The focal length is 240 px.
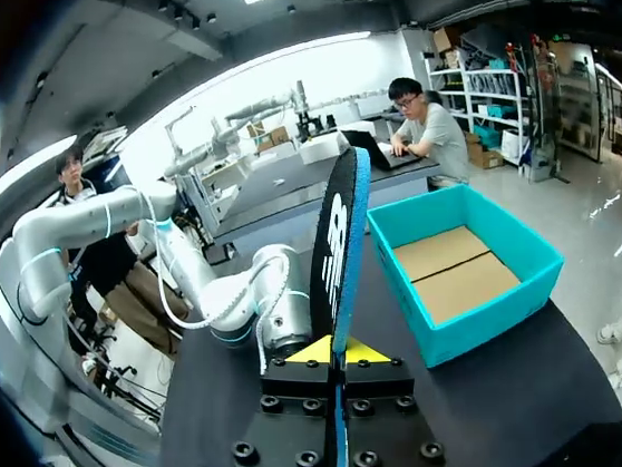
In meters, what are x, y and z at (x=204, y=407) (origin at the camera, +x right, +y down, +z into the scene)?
(-0.266, 0.393, 0.393)

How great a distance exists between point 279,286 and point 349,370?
31.5cm

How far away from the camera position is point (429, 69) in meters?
3.32

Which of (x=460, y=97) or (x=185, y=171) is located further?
(x=460, y=97)

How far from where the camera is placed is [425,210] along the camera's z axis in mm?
571

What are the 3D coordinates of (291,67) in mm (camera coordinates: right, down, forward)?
(-464, -3104, 3573)

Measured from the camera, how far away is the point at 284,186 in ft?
4.91

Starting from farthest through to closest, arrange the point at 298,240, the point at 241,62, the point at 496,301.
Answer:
the point at 241,62 > the point at 298,240 > the point at 496,301

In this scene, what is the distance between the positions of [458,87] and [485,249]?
422.0 cm

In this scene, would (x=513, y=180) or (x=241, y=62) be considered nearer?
(x=513, y=180)

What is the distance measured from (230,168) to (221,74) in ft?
6.46

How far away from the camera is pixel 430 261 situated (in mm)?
532

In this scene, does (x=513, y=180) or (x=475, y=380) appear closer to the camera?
(x=475, y=380)

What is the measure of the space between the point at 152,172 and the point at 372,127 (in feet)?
15.89

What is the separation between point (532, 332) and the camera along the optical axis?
0.866ft

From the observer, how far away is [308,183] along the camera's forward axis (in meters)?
1.40

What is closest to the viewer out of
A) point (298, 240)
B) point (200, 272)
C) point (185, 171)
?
point (200, 272)

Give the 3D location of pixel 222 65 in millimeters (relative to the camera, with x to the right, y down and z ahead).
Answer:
(-1829, -3281, 3461)

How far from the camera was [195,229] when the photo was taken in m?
2.21

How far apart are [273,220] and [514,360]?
1124 mm

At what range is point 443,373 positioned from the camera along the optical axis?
0.995 ft

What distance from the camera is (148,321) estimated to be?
1107mm

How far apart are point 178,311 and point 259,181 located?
3.944ft
